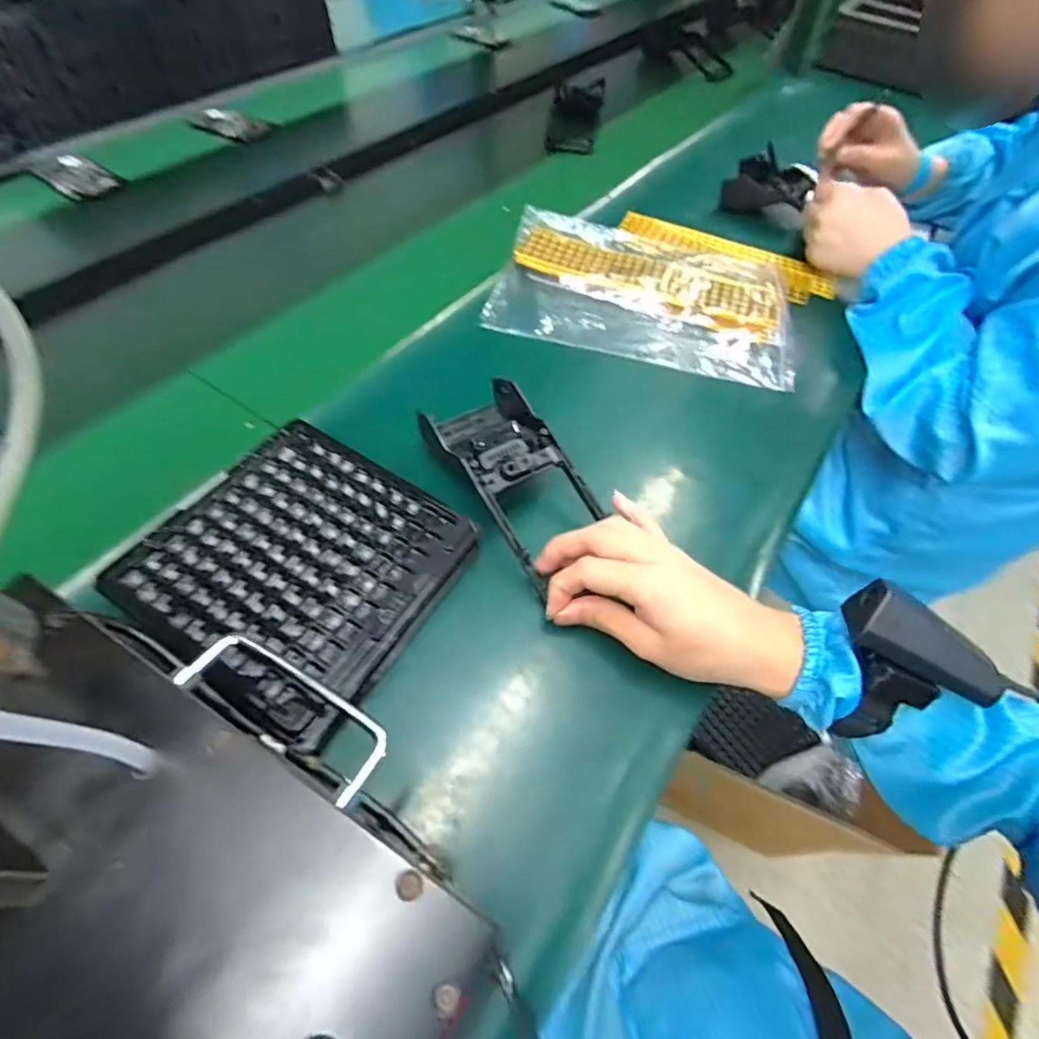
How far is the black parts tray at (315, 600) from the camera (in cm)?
32.6
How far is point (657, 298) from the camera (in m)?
0.530
